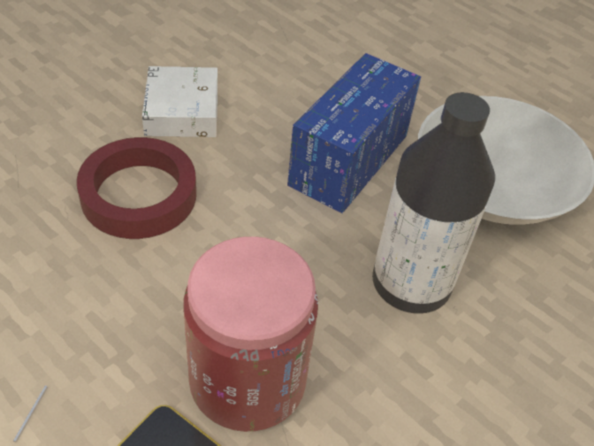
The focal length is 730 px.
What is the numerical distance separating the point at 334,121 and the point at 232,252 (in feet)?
0.689

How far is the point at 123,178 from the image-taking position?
0.687m

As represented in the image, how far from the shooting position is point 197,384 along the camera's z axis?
1.660 feet

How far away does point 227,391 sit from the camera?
48.4cm

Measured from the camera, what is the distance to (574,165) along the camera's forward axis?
697 mm

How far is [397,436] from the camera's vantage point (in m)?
0.537

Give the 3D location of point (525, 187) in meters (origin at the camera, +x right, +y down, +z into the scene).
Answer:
(0.220, -0.034, 0.712)

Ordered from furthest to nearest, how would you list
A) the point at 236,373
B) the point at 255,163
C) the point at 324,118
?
the point at 255,163, the point at 324,118, the point at 236,373

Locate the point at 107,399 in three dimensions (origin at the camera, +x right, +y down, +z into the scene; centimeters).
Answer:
(-14.0, 13.0, 53.9)

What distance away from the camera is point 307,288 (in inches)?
18.32

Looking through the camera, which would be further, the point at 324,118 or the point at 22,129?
the point at 22,129

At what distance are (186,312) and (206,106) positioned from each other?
307 millimetres

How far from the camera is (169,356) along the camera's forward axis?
56.6 centimetres

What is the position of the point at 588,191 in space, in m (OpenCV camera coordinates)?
(0.258, -0.028, 0.655)

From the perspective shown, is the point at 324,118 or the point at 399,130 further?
the point at 399,130

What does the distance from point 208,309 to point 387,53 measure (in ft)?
1.622

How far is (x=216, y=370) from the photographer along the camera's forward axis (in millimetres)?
469

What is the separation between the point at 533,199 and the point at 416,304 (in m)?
0.185

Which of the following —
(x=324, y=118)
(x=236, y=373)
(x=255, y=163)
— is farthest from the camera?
(x=255, y=163)

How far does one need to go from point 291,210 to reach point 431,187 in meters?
0.194

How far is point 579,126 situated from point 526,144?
91 mm

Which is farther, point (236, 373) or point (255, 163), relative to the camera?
point (255, 163)

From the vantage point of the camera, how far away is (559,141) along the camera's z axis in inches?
28.21
